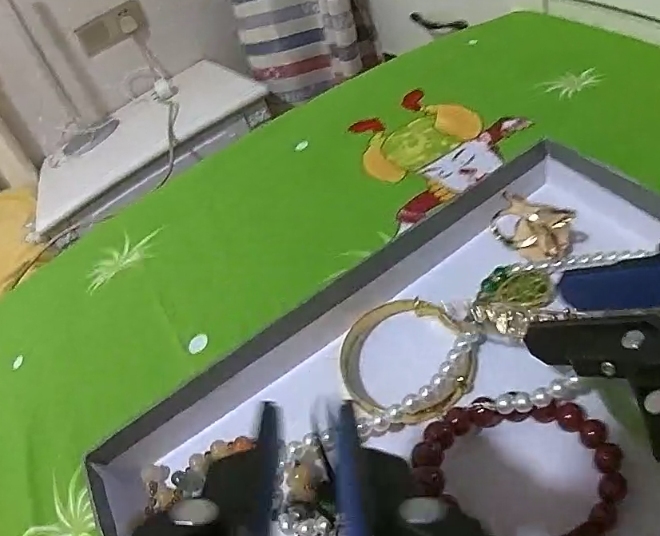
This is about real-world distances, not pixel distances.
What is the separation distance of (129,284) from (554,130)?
0.314 meters

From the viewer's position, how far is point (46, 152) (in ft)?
3.589

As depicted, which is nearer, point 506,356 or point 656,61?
point 506,356

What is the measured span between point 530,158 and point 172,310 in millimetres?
226

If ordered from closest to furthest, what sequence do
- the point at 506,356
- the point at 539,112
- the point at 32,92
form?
1. the point at 506,356
2. the point at 539,112
3. the point at 32,92

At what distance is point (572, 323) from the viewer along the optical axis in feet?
0.480

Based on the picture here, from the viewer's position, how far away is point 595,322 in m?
0.139

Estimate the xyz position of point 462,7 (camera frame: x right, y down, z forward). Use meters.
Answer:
(0.184, -0.361, 0.596)

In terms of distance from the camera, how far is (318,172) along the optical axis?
13.67 inches

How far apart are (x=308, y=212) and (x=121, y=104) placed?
105.2 centimetres

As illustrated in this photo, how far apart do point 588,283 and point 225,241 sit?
0.228m

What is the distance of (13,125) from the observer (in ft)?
3.337

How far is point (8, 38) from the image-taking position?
0.905m

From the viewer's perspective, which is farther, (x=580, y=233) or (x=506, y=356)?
(x=580, y=233)

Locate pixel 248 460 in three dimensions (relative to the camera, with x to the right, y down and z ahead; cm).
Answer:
(-1.7, 4.1, 9.9)

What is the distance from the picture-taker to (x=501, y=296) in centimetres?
21.7

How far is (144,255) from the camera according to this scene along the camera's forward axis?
0.340 m

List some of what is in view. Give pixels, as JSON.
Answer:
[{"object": "pearl strand", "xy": [431, 395]}, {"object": "pale bead bracelet", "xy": [182, 466]}]
